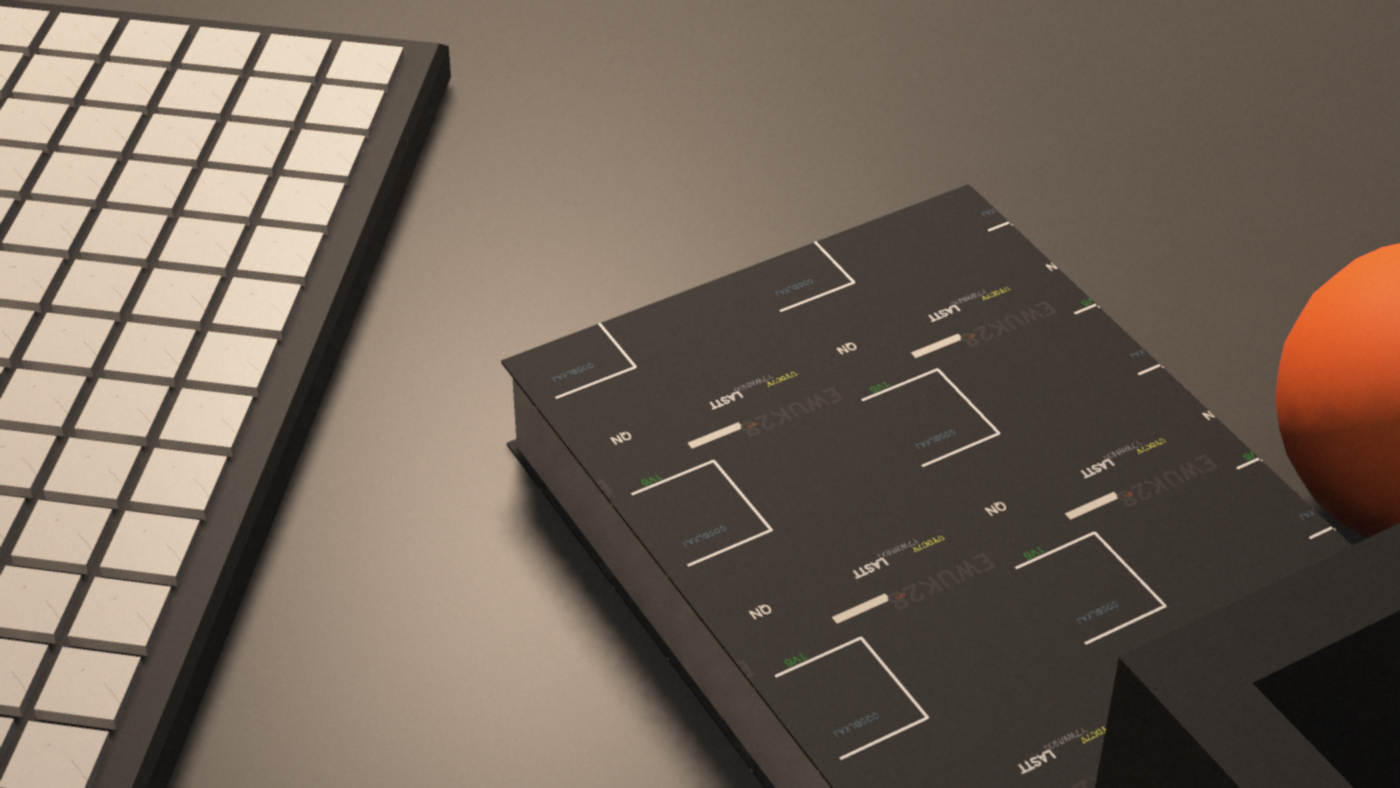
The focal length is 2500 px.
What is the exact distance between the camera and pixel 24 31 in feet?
2.120

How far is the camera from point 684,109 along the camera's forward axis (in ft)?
2.138

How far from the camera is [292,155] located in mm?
609

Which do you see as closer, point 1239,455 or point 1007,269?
point 1239,455

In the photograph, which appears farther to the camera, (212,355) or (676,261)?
(676,261)

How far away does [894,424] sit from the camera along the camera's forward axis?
0.528 metres

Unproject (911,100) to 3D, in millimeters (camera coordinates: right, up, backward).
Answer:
(56, 77, -655)

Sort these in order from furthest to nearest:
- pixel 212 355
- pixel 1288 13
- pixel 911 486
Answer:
pixel 1288 13
pixel 212 355
pixel 911 486

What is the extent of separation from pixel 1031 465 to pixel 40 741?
206 millimetres

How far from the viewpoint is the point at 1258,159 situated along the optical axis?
637 millimetres

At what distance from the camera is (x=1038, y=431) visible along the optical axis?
20.73 inches

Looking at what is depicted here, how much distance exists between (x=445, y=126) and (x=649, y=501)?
172 mm

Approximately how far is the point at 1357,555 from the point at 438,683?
248 millimetres

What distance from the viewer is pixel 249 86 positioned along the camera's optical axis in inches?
24.78

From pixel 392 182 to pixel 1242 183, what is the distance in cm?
21.3

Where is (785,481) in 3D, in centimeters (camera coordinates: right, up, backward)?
(1.8, -1.8, -51.5)

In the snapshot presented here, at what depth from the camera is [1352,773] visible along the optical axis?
0.319 m

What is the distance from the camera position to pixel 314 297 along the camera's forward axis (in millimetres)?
575

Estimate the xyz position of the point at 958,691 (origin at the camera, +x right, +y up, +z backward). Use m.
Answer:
(0.049, -0.057, -0.475)

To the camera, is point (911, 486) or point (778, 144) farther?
point (778, 144)

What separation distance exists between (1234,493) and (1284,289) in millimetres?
103

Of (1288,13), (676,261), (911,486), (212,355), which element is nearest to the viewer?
(911,486)

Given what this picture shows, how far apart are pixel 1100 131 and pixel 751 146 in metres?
0.091
